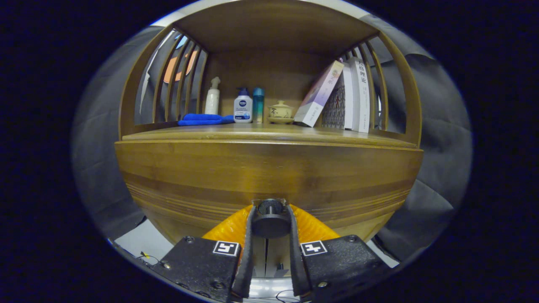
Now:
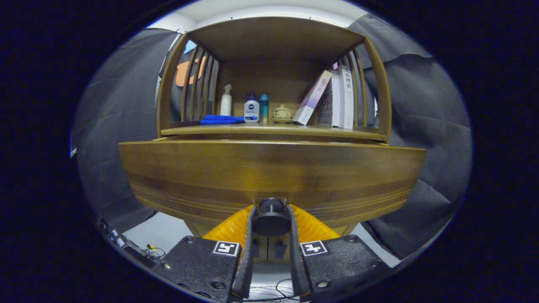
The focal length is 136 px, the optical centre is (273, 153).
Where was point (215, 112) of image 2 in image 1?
[200, 111]
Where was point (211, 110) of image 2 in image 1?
[195, 107]
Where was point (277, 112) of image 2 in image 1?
[275, 110]
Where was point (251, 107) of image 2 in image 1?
[242, 103]
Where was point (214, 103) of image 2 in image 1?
[199, 100]
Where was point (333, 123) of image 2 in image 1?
[346, 124]
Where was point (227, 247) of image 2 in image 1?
on the gripper
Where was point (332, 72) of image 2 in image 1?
[343, 64]
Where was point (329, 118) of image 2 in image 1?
[340, 119]
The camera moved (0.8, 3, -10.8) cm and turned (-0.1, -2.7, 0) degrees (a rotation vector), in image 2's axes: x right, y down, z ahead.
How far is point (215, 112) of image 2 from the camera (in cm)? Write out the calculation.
Match in image 1: (200, 111)
Lens distortion: too large to triangulate
Depth ≈ 57.3 cm
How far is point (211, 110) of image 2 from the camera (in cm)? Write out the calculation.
Match in image 1: (195, 107)
Lens distortion: too large to triangulate
Depth ≈ 55.0 cm
